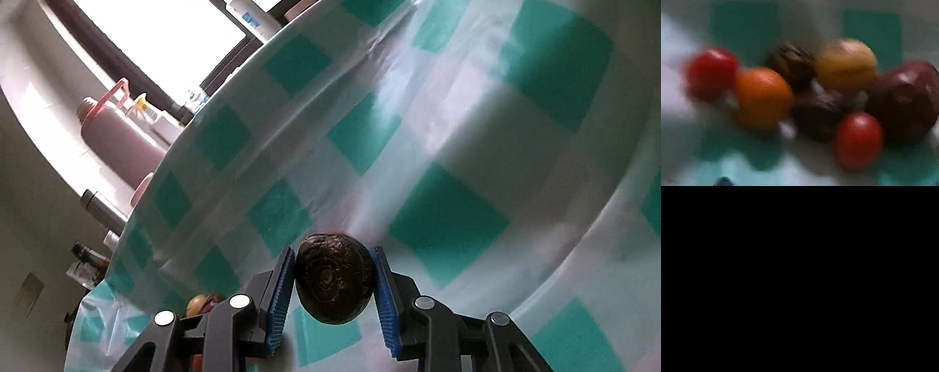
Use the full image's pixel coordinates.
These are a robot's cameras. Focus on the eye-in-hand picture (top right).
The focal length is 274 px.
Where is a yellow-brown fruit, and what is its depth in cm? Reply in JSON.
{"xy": [847, 64], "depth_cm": 19.4}
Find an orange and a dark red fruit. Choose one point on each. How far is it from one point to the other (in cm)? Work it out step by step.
Orange: at (762, 98), depth: about 16.8 cm
Dark red fruit: at (906, 101), depth: about 17.5 cm
Offset in the image plane: about 9.2 cm
Depth offset = 17.5 - 16.8 = 0.7 cm
Straight-line distance = sqrt(offset in the image plane^2 + depth offset^2) = sqrt(9.2^2 + 0.7^2) = 9.2 cm
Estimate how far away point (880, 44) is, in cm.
24.1
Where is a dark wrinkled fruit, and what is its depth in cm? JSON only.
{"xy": [818, 115], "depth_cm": 17.6}
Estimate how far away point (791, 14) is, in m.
0.215
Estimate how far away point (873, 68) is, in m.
0.200
